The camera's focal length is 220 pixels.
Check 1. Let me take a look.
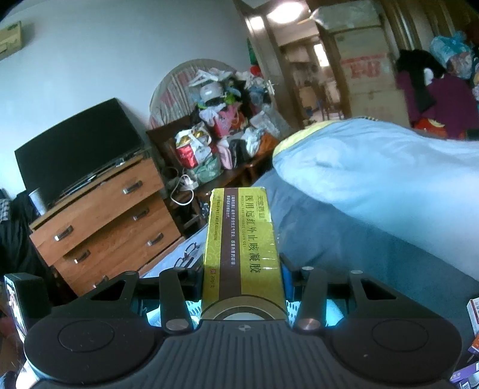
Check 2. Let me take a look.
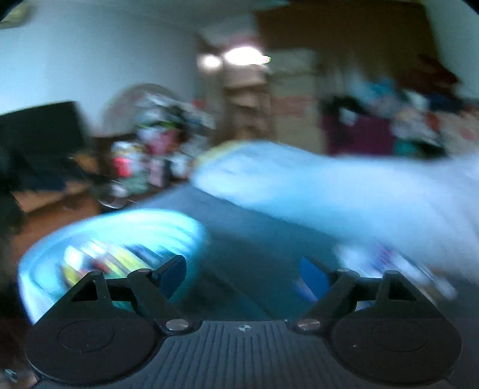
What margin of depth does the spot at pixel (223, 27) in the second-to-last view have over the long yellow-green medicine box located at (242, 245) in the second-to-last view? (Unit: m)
roughly 1.80 m
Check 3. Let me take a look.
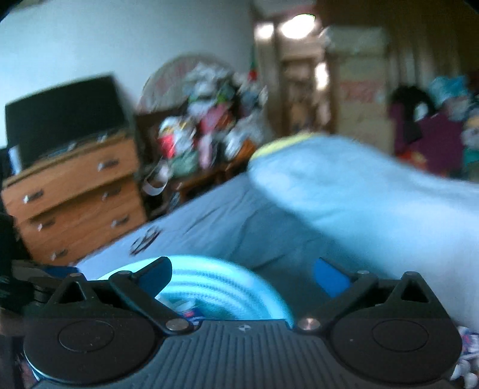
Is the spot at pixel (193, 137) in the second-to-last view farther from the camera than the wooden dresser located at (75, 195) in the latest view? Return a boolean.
true
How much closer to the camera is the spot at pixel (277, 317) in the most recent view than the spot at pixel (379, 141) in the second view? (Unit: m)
1.15 m
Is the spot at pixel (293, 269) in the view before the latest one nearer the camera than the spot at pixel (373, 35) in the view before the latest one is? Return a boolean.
true
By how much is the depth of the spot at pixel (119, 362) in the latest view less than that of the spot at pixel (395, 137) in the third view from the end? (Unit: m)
0.63 m
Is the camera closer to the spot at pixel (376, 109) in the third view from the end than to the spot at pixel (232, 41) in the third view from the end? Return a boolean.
true
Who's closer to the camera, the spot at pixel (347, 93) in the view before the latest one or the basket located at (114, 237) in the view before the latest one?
the basket located at (114, 237) in the view before the latest one
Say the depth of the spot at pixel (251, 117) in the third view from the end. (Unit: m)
roughly 2.01 m
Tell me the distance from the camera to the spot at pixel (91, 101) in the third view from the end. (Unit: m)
roughly 1.23 m
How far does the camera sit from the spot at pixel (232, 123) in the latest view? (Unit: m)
roughly 1.97 m
